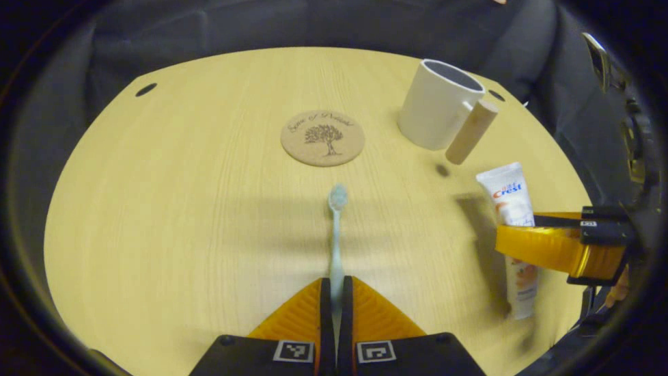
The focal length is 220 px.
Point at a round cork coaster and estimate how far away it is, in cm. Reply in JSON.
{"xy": [323, 135], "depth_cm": 24.1}
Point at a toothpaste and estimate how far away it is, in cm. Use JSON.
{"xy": [502, 181], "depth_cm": 15.5}
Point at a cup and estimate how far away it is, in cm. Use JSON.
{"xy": [444, 94], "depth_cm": 19.1}
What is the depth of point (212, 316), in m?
0.128
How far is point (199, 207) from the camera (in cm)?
17.7
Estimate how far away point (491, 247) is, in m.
0.187
